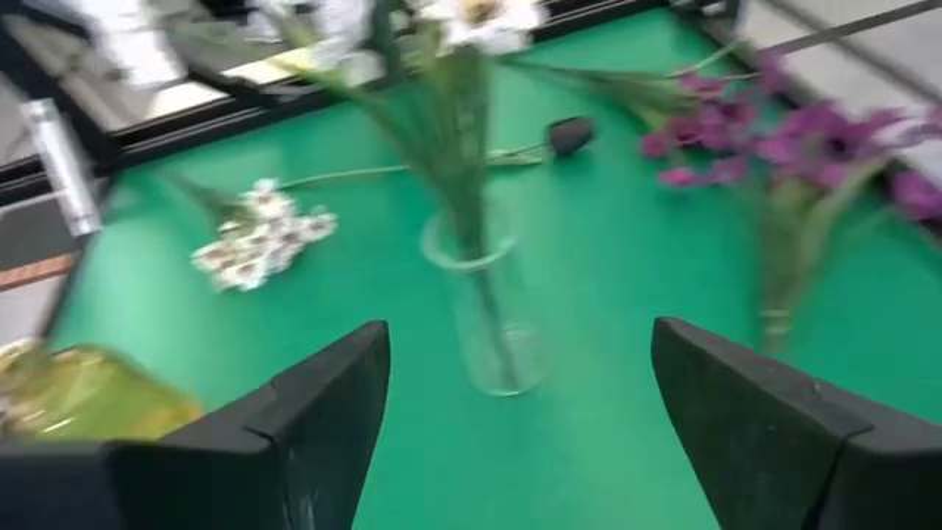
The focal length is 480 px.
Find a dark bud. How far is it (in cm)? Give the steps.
Pixel: (570, 133)
Endpoints: (548, 143), (593, 130)
Span in pixels = sqrt((593 - 548)^2 + (143 - 130)^2) = 47 px
Actual span: about 4.2 cm
Distance = focal length * actual span / span in pixels = 480 * 4.2 / 47 = 42.9 cm
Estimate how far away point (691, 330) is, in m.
0.093
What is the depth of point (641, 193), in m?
0.407
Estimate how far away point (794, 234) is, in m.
0.331
